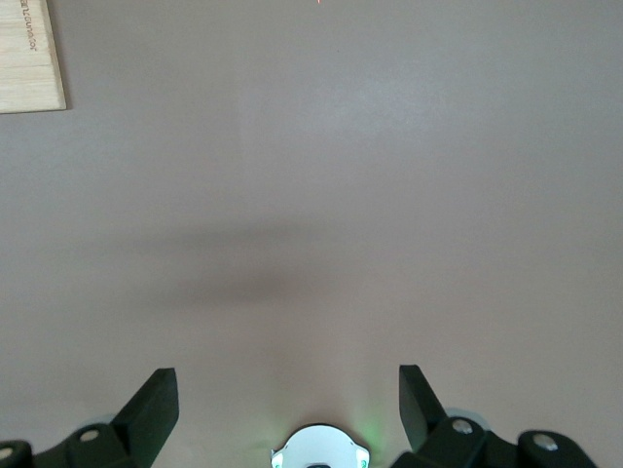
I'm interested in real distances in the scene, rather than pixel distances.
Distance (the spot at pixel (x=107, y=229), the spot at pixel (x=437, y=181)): 57 cm
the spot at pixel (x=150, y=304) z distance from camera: 67 cm
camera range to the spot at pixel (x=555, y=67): 58 cm
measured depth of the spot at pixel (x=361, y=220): 64 cm
